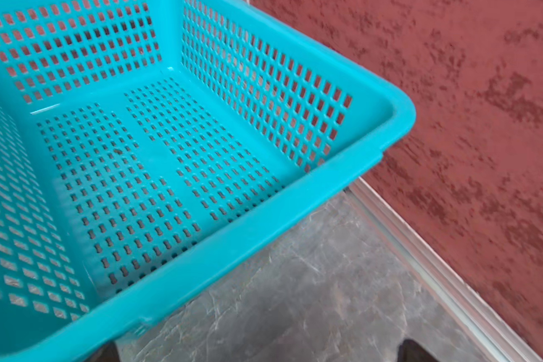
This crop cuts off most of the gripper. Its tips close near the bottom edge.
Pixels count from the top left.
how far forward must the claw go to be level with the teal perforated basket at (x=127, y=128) 25.0 cm.
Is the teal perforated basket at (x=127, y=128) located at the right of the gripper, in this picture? Nope.
